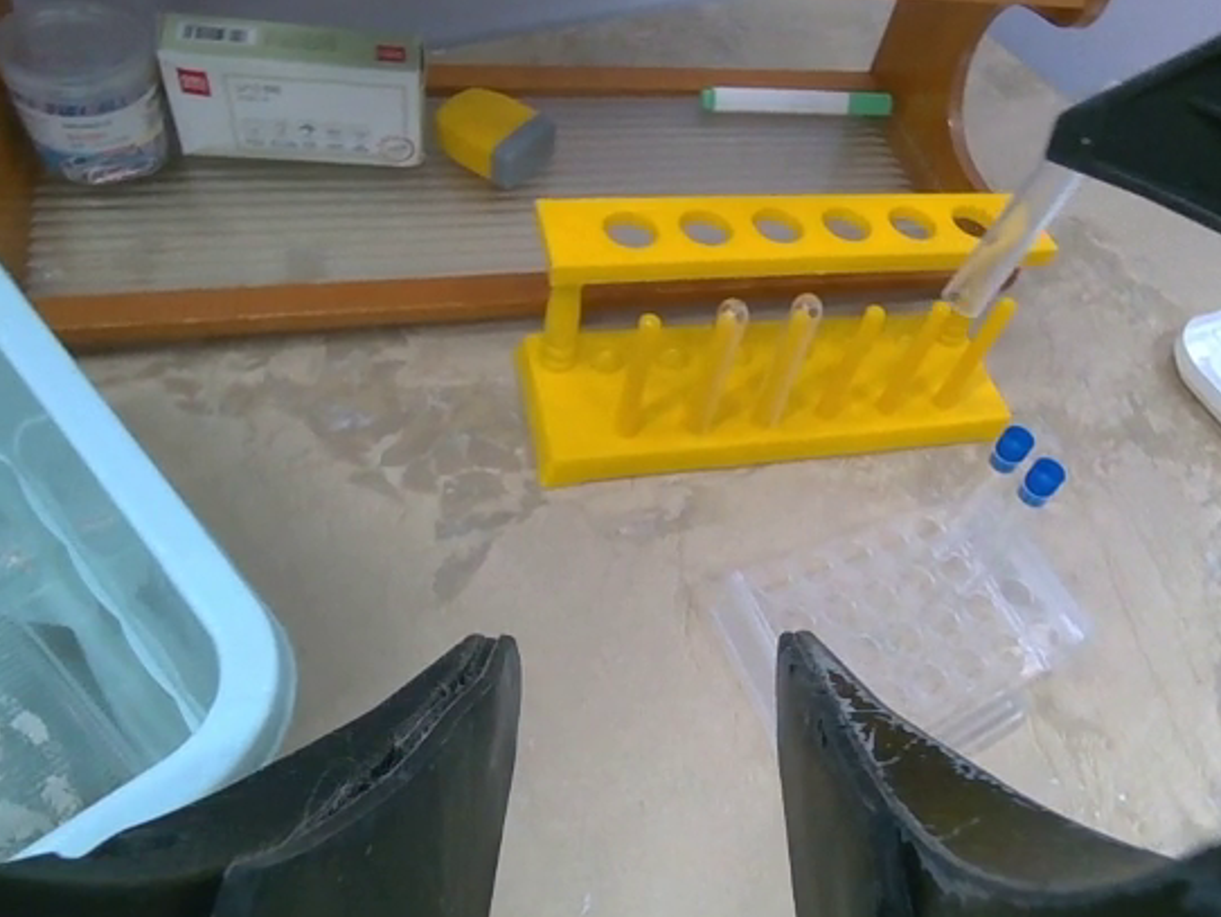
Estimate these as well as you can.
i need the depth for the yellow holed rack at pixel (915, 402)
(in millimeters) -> roughly 471 mm
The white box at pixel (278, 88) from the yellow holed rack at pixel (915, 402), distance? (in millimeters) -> roughly 328 mm
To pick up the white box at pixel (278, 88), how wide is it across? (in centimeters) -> roughly 5.9 cm
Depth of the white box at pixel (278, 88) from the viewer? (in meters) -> roughly 0.435 m
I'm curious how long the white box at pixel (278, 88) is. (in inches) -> roughly 4.4 in
